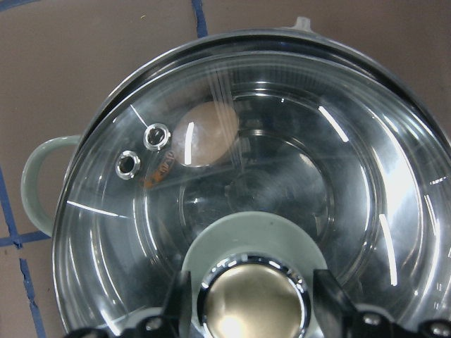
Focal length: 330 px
1. What is the current distance between the fingertips and the beige knob at (254, 298) in cm? Tell me briefly.
Around 2.5 cm to the beige knob at (254, 298).
